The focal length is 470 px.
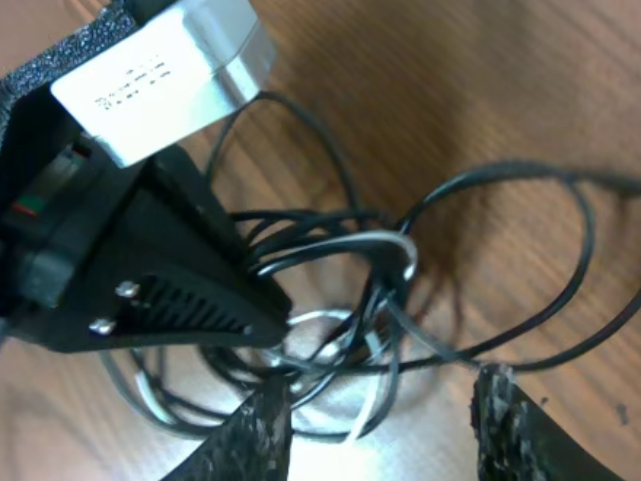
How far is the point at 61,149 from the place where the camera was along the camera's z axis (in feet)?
0.474

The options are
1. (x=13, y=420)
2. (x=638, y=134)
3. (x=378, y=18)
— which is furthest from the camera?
(x=13, y=420)

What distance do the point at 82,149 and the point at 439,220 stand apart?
0.174m

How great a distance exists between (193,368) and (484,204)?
199mm

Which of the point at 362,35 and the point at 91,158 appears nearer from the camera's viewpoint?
the point at 91,158

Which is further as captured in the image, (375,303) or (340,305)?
(340,305)

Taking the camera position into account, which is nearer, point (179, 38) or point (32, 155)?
point (179, 38)

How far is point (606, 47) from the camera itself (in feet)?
0.777

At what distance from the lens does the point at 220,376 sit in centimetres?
27.4

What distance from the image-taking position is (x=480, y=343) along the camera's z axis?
237 millimetres

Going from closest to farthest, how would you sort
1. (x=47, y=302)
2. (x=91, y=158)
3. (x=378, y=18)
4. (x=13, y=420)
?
(x=47, y=302), (x=91, y=158), (x=378, y=18), (x=13, y=420)

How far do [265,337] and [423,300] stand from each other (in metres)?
0.103

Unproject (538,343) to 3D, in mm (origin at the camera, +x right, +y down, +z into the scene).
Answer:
(109, 52, 226)

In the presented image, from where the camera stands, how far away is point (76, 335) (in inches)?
6.16

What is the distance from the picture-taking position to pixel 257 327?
179mm

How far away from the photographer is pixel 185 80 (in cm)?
10.6

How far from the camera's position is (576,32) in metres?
0.244

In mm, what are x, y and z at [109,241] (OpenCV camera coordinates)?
(-58, 0, 138)

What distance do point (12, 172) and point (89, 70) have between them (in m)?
0.043

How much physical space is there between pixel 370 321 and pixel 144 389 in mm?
160

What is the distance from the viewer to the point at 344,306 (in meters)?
0.268

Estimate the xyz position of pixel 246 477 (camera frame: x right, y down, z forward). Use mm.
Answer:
(-10, 33, 67)

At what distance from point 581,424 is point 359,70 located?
231mm
